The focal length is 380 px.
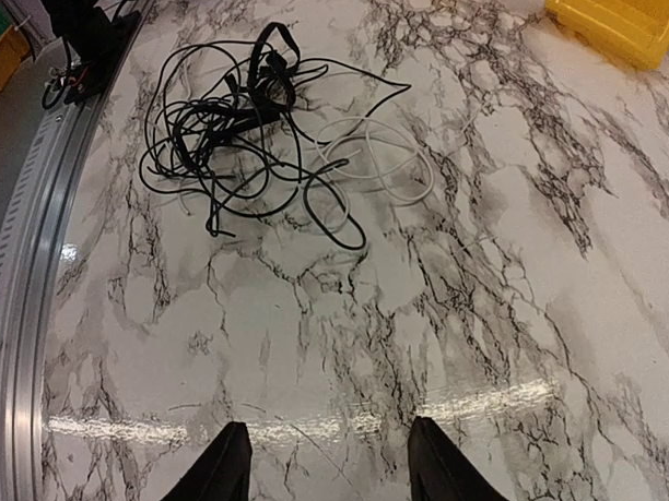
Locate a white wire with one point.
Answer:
[392,176]

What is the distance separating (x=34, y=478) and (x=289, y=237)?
0.882 feet

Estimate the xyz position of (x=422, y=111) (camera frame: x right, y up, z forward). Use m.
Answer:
(0.064, 0.101, 0.257)

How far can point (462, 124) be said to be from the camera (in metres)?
0.25

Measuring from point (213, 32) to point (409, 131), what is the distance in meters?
0.28

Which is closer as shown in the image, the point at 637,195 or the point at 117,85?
the point at 637,195

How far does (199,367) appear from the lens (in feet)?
0.67

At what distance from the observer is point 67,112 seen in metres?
0.36

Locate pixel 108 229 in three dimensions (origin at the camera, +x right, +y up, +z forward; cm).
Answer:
(-17.8, 1.6, 26.1)

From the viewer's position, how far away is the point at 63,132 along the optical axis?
34.6cm

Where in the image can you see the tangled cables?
[232,116]

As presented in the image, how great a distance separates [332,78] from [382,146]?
8.8cm

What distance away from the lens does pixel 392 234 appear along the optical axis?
0.721 ft

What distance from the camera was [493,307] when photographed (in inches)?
7.53

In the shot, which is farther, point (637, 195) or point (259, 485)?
point (637, 195)

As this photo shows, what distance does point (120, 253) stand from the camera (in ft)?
0.82

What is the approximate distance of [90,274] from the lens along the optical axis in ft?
0.81

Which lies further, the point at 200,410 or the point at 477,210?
the point at 477,210

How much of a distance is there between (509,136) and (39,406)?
15.66 inches
